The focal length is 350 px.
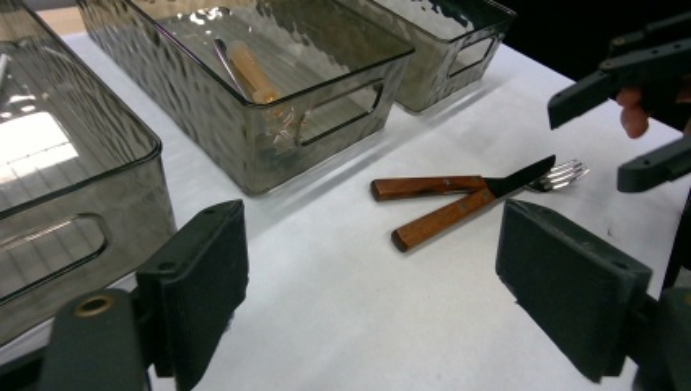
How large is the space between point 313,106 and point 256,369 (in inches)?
5.84

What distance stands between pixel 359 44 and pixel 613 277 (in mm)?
282

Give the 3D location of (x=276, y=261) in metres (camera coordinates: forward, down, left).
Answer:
(0.213, 0.040, 0.041)

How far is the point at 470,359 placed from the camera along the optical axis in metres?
0.197

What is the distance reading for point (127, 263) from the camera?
0.181 m

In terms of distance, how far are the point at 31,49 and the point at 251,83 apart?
157 millimetres

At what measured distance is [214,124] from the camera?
8.86 inches

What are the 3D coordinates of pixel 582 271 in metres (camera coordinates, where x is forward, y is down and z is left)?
(0.071, 0.016, -0.049)

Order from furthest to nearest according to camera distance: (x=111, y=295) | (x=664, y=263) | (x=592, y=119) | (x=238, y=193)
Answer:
(x=592, y=119) → (x=664, y=263) → (x=238, y=193) → (x=111, y=295)

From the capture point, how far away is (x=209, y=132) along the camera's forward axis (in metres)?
0.236

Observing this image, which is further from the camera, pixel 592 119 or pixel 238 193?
pixel 592 119

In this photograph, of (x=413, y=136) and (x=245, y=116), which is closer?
(x=245, y=116)

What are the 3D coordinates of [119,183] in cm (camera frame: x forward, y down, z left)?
(14.4, -0.5, 9.2)

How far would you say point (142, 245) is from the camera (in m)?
0.181

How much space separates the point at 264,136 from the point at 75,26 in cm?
27.5

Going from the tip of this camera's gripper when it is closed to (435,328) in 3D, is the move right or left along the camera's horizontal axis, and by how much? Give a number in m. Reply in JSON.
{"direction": "right", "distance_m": 0.043}

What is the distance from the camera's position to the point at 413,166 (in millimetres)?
296

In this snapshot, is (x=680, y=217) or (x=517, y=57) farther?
(x=517, y=57)

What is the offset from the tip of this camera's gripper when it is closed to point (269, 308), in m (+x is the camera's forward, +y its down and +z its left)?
(0.081, 0.056, 0.051)

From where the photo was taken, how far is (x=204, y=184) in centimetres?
24.0

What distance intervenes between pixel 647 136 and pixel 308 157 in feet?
1.358

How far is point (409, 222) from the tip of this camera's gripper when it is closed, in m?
0.148

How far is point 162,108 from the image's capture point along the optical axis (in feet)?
0.905

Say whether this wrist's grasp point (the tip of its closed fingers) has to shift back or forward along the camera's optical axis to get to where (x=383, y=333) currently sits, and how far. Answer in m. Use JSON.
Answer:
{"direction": "forward", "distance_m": 0.084}

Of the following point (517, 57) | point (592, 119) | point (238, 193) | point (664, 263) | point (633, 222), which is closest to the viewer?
point (238, 193)

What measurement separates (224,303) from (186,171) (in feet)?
0.606

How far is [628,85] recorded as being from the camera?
0.228 m
